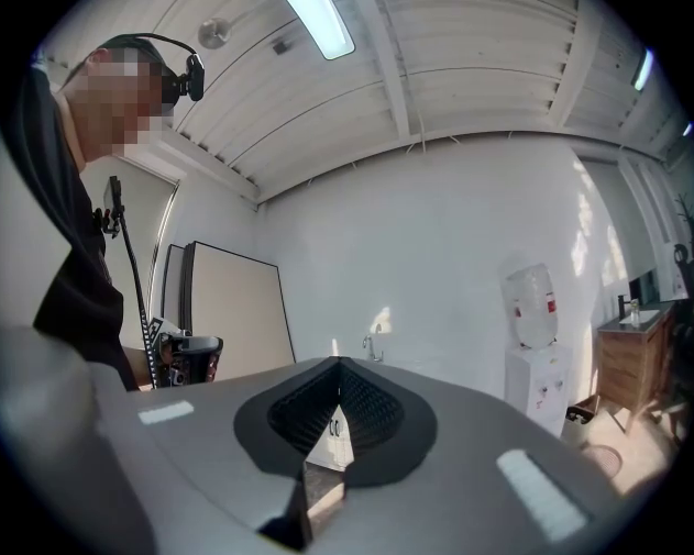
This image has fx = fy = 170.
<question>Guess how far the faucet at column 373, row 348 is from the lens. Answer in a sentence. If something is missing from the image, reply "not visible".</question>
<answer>The distance between the lens and the faucet at column 373, row 348 is 4.2 ft.</answer>
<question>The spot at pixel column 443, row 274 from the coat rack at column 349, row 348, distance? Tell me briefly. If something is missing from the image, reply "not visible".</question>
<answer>not visible</answer>
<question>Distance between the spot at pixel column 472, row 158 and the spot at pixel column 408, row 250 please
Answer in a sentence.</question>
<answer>Measured point to point, the spot at pixel column 472, row 158 and the spot at pixel column 408, row 250 are 3.9 ft apart.</answer>
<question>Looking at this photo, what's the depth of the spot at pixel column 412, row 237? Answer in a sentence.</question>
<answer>From where the picture was taken, the spot at pixel column 412, row 237 is about 4.3 ft away.</answer>
